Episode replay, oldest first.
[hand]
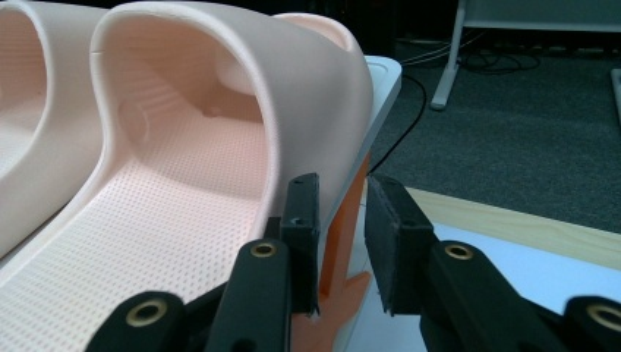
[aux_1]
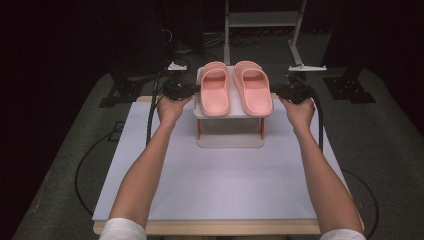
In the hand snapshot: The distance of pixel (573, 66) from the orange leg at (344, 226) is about 82.6 in.
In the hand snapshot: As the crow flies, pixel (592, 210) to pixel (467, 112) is 25.6 in.
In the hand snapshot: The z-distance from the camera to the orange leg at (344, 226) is 6.8 in.
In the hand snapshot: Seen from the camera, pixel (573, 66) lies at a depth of 65.2 in.
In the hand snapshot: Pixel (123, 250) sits 5.6 in from the camera.
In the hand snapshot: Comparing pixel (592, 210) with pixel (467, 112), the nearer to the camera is pixel (592, 210).
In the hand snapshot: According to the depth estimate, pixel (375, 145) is 57.1 in from the camera.
